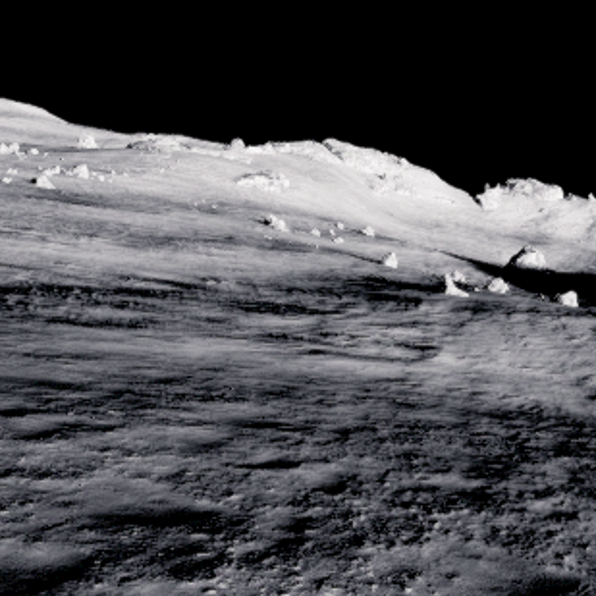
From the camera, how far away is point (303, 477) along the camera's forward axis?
8.51m

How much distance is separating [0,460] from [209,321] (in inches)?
541

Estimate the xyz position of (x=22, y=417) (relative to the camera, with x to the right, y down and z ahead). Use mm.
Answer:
(-3932, 1807, 9646)

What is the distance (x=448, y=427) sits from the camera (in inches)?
486

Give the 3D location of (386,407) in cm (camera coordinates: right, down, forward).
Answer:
(202, 247, 1335)

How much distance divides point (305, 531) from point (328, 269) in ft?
123

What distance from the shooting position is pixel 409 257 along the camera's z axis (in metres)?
72.8

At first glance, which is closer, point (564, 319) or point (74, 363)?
point (74, 363)

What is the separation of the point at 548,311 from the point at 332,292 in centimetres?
1143

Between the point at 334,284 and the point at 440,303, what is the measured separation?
7.28 m

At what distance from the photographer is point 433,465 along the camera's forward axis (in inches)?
382

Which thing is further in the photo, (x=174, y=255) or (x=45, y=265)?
(x=174, y=255)

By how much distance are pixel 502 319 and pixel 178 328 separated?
1544 cm

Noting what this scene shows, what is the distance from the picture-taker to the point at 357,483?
8522 mm

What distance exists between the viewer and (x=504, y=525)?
7.59 metres

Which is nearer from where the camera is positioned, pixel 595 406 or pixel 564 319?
pixel 595 406

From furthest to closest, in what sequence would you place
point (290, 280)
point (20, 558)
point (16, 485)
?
1. point (290, 280)
2. point (16, 485)
3. point (20, 558)

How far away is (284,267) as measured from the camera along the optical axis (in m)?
42.0

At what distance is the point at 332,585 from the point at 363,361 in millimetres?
13196

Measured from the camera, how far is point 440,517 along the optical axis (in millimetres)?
7622

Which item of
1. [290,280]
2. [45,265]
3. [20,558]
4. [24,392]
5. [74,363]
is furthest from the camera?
[290,280]

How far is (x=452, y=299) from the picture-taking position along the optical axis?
33103 mm

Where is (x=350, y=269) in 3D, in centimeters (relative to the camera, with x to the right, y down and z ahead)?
(411, -195, 4547)
